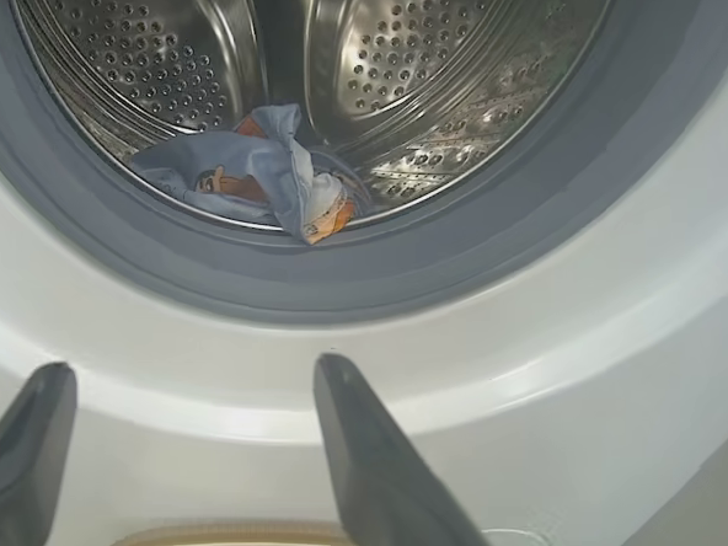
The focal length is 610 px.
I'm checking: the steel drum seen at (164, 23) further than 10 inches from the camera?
yes
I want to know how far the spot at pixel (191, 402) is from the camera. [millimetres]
341
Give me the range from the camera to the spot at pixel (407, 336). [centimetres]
34.8
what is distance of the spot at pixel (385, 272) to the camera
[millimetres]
320
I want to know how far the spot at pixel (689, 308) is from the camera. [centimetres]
34.8
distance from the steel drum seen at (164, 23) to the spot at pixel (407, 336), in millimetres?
352
